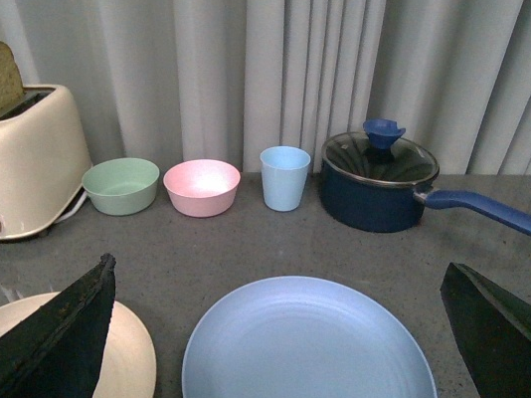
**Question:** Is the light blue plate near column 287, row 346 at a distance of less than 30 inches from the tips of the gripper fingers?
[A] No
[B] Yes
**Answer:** [B]

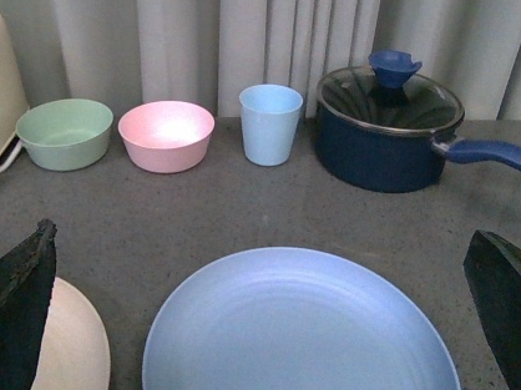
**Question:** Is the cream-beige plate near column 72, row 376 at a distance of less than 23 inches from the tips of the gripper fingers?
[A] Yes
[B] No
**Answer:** [A]

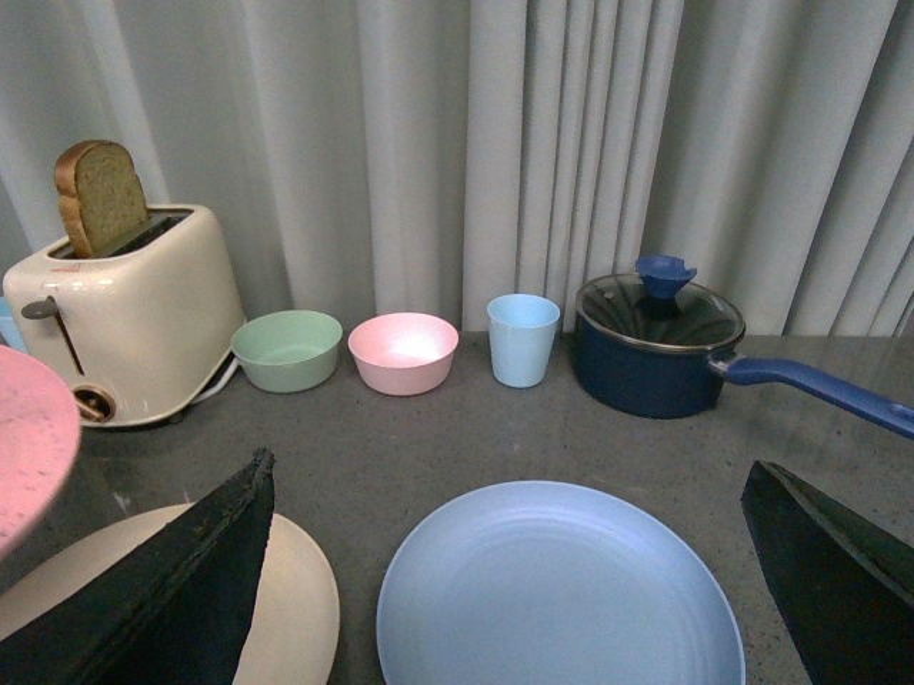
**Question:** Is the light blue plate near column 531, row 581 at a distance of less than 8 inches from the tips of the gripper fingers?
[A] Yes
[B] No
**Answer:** [B]

